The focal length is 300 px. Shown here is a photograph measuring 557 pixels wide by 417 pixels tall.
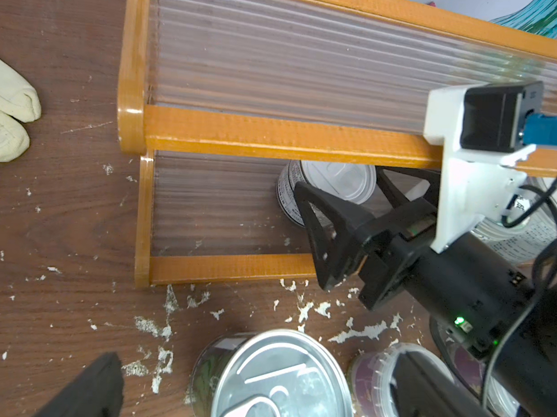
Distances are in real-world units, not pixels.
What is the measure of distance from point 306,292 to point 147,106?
22.7cm

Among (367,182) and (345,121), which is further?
(367,182)

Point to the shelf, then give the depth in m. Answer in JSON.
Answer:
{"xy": [264, 134], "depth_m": 0.159}

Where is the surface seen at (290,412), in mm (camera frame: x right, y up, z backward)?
(5, -96, -158)

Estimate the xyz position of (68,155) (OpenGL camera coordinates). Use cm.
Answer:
(-19.7, 4.7, -26.8)

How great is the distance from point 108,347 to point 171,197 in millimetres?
128

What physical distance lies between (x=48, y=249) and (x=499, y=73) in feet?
1.322

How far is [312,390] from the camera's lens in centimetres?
16.5

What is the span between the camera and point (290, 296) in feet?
0.986

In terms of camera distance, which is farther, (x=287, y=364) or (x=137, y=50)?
(x=287, y=364)

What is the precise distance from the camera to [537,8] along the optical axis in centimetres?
43.4

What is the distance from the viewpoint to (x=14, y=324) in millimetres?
215

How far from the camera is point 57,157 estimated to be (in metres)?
0.264

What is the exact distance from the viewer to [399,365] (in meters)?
0.098

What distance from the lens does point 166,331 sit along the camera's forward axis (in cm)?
25.1

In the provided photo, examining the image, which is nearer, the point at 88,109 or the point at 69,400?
the point at 69,400

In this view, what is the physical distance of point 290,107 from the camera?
0.176m

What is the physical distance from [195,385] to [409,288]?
0.163 m

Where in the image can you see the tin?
(336, 173)
